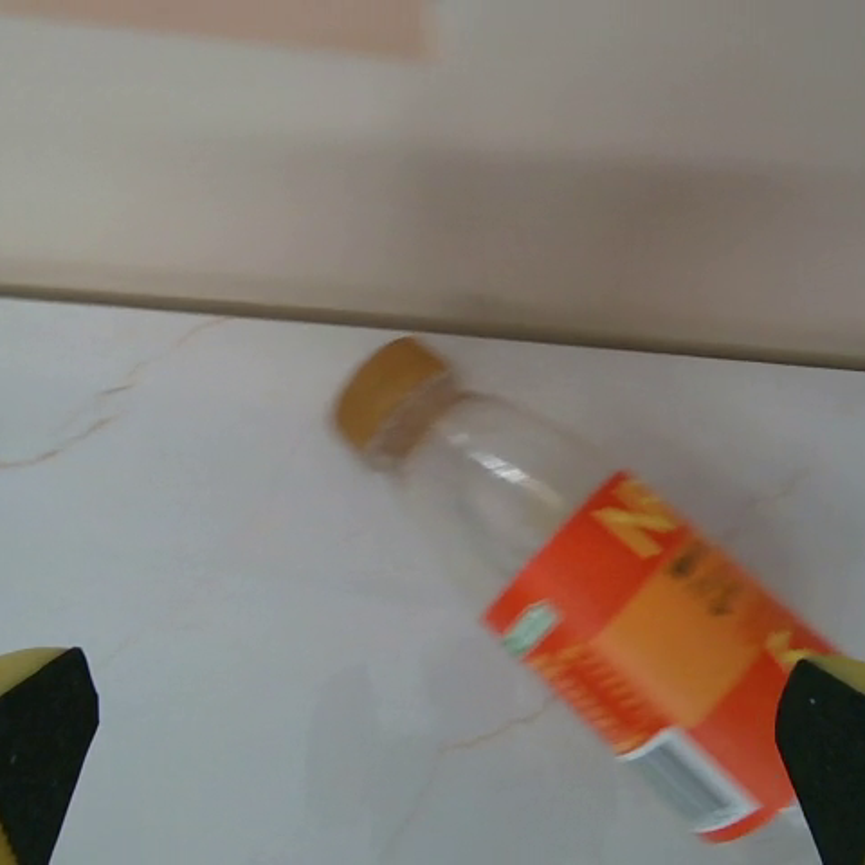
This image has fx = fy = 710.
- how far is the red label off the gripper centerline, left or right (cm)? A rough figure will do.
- right 5 cm
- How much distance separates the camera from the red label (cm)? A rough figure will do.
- 16 cm
